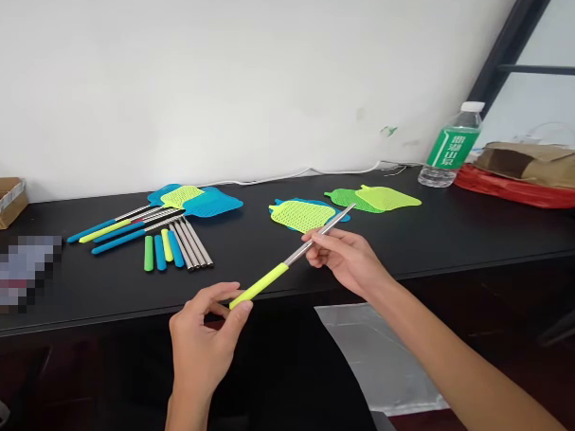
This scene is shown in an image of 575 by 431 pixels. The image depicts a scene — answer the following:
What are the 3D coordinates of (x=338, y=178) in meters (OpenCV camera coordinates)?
(0.118, -0.123, 0.782)

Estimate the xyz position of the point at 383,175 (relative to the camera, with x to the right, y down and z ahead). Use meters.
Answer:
(0.228, -0.134, 0.816)

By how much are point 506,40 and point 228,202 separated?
2.214 ft

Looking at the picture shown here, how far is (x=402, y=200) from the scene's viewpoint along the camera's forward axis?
0.68 metres

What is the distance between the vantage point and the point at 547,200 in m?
0.69

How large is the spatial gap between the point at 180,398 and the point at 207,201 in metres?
0.41

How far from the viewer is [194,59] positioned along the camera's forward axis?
539 millimetres

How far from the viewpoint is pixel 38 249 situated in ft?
1.42

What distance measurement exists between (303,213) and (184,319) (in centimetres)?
34.4

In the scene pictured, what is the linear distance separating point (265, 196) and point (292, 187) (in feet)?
0.29

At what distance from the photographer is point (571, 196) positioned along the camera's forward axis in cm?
67.5

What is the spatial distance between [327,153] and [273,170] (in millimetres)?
142

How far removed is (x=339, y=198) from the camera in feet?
2.20

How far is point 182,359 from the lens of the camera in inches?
12.23

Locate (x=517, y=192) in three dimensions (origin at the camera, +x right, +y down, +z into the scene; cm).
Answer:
(42.5, -6.5, 69.6)

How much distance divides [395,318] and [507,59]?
70.8 centimetres

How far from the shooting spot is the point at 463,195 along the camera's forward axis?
2.499 ft

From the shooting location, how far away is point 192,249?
1.538ft
